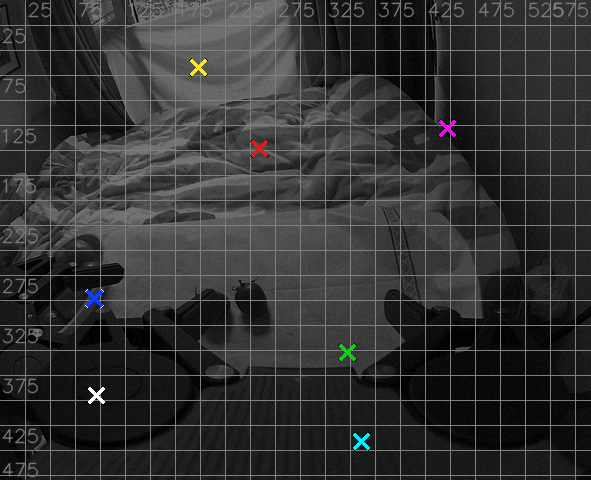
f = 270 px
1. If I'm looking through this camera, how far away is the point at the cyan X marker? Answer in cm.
3.7 centimetres
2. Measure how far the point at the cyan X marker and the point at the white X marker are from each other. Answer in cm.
5.4 centimetres
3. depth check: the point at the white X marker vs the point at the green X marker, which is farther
the point at the green X marker
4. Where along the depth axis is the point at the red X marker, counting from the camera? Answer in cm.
79.7 centimetres
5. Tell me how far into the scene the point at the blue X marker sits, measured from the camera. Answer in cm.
27.2 centimetres
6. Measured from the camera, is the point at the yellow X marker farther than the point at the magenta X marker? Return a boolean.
true
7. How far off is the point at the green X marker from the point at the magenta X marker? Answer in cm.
121.3 centimetres
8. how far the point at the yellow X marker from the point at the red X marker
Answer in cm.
91.0 centimetres
